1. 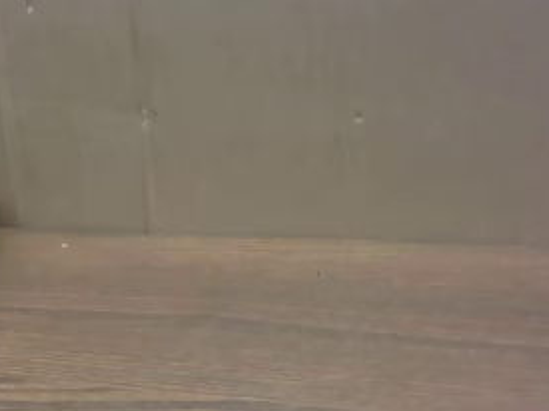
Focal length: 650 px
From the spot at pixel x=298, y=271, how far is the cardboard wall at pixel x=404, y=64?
19.2 centimetres

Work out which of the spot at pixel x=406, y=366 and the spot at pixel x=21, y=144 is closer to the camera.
The spot at pixel x=406, y=366

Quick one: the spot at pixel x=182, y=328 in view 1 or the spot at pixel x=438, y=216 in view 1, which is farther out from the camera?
The spot at pixel x=438, y=216 in view 1

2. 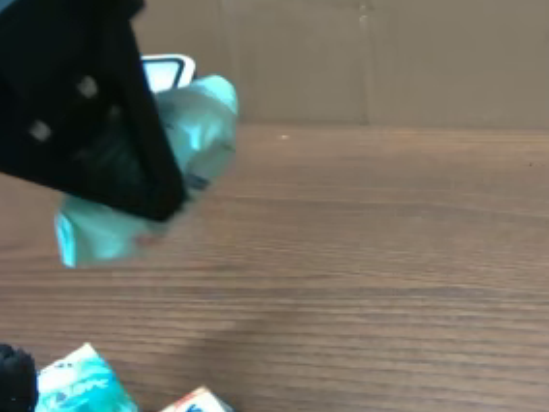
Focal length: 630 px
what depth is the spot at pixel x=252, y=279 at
44.0 centimetres

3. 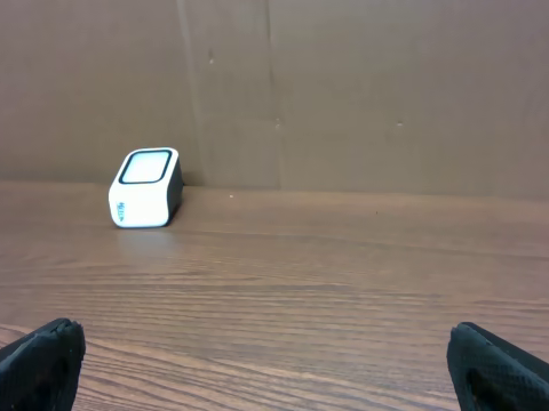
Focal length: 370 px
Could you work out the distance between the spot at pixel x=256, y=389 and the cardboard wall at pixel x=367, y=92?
43.8 centimetres

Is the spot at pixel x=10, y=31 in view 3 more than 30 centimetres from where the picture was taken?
Yes

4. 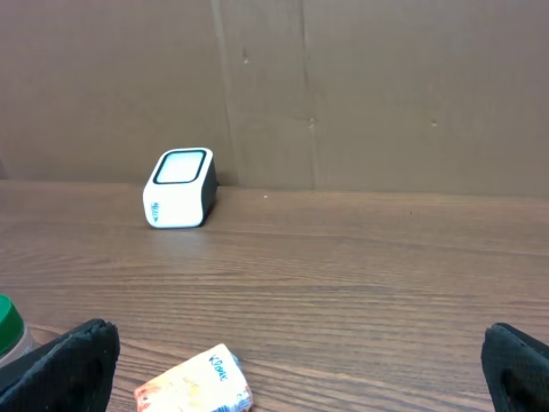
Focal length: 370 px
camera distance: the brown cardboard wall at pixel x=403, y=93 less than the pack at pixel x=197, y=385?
No

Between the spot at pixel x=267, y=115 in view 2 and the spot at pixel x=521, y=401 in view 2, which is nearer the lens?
The spot at pixel x=521, y=401 in view 2

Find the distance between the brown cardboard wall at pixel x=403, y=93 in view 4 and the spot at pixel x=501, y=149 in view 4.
16.9 centimetres

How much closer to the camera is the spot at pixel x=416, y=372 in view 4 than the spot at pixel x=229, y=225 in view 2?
21.4 centimetres

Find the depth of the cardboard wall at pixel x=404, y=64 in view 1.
57.8 centimetres

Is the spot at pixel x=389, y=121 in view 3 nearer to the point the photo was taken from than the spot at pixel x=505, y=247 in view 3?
No

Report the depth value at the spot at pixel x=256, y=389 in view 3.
29.5 centimetres

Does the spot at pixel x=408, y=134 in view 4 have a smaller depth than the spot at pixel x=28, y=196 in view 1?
Yes

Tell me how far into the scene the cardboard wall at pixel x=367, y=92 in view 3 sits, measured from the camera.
55.4 centimetres

